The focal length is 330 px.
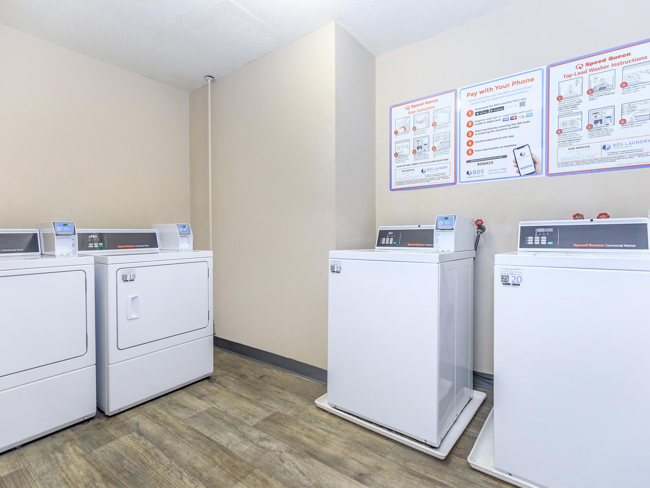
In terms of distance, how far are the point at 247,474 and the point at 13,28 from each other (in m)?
3.06

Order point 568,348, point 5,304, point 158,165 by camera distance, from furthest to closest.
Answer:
1. point 158,165
2. point 5,304
3. point 568,348

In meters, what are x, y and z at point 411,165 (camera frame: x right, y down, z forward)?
(0.62, -0.56, 2.36)

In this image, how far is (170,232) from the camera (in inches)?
98.0

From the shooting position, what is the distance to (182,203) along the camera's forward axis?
319 cm

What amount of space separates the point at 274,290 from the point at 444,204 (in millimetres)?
1377

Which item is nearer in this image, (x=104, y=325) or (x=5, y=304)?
(x=5, y=304)

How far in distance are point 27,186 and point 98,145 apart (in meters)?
0.56

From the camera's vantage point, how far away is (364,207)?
2.42m

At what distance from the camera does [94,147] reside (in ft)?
8.58

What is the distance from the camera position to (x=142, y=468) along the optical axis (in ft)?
4.74

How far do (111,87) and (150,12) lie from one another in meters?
0.89

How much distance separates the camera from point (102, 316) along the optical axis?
1.88 meters

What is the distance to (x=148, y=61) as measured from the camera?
2669 mm

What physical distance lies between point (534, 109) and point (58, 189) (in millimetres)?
3205

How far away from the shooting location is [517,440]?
1.27 metres

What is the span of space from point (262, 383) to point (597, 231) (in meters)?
2.06

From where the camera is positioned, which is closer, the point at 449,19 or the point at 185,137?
the point at 449,19

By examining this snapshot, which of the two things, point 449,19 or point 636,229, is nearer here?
point 636,229

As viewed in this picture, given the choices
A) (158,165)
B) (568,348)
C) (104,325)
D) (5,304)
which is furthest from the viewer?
(158,165)

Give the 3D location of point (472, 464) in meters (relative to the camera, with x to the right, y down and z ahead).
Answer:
(0.63, 0.94, 1.39)

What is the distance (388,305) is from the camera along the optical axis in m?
1.64

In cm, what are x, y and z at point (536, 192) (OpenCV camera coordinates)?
(124, -30, 191)
